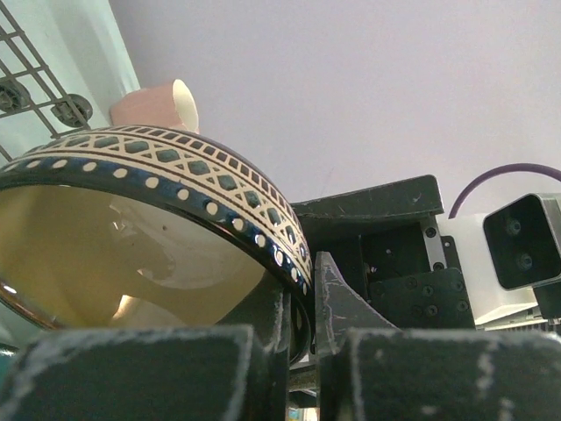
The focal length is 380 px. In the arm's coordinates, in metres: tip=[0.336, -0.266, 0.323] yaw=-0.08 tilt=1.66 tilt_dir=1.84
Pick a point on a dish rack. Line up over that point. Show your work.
Dish rack: pixel (8, 101)
Where the gripper would land: (207, 277)
Offset right in the image ≈ -0.078 m
Offset up in the image ≈ 0.247 m
Image right, in the arm's axes = (cos(yaw), sin(yaw)) = (cos(-0.08), sin(-0.08)) = (0.997, -0.080)
Image up, in the arm's axes = (-sin(yaw), cos(yaw)) = (0.080, 0.997)
Move = offset right * image right + offset up * image up = -0.078 * (0.997, -0.080) + 0.247 * (0.080, 0.997) = (-0.058, 0.252) m
New position = tip + move = (0.336, -0.266) + (-0.058, 0.252) = (0.278, -0.014) m
Distance to move = sqrt((-0.058)^2 + 0.252^2) = 0.259 m
Lined up to begin with (within 0.02 m)? 0.259 >= 0.02, so no
